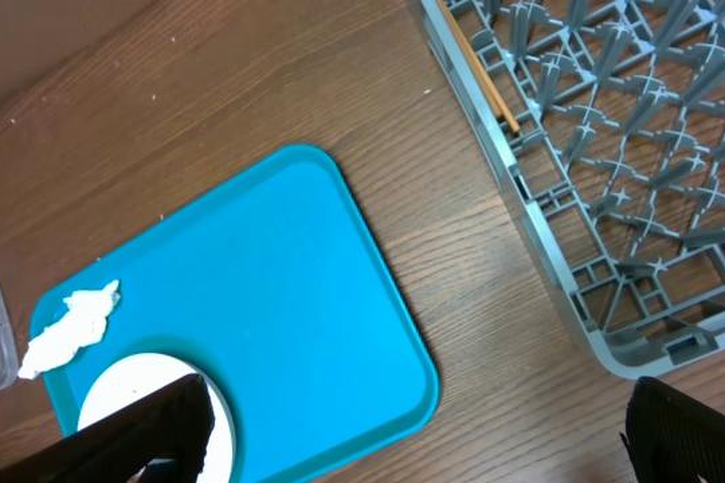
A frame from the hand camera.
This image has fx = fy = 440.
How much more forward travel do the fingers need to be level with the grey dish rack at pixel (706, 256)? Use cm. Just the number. 25.3
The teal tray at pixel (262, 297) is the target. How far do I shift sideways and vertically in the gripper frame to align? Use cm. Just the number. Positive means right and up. [-16.3, -17.0]
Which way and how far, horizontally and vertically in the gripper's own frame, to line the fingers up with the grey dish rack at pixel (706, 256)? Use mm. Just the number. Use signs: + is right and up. [+240, -92]
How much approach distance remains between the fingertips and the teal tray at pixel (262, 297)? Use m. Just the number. 0.312
